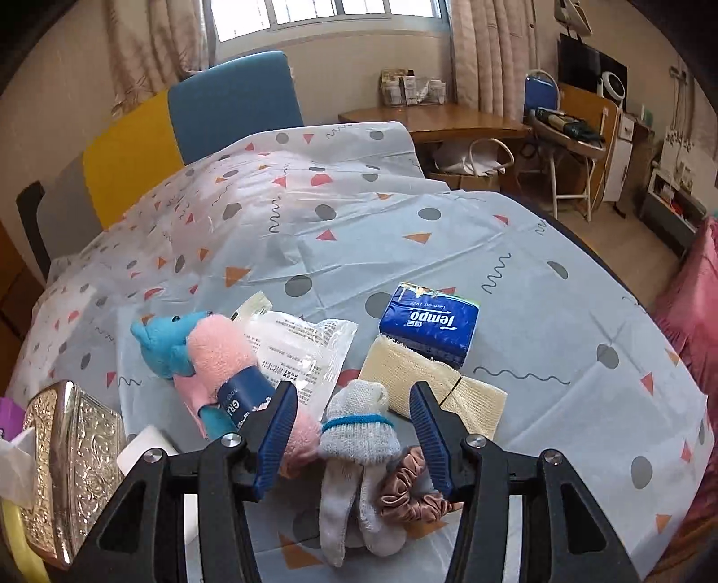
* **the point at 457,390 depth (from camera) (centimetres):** 17.3
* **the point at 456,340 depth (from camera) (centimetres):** 19.3
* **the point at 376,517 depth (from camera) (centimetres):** 12.3
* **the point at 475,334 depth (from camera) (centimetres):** 22.3
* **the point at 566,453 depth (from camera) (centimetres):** 13.9
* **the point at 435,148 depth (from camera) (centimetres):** 74.1
